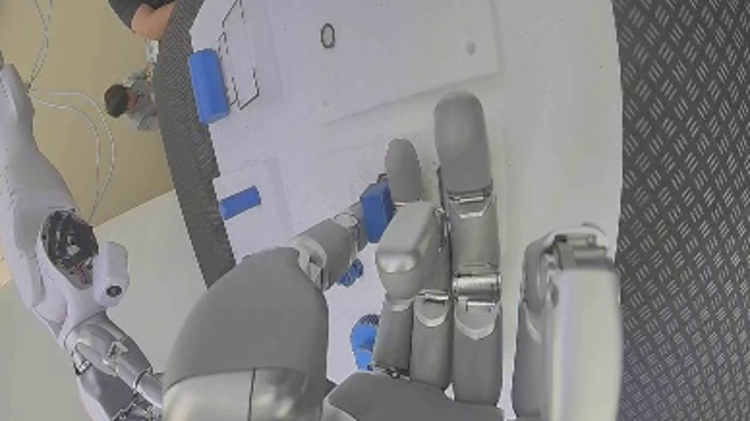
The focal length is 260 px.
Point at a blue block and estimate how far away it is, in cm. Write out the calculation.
Position in the image: (205, 68)
Edge pixels: (201, 51), (215, 120)
Apparent size = sqrt((215 - 201)**2 + (120 - 51)**2) = 70 px
Actual size ~ 6.1 cm
Distance = focal length * actual size / apparent size = 260 * 6.1 / 70 = 22.7 cm
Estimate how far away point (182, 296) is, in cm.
100.0
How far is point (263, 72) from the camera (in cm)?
17.7
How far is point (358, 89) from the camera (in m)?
0.138
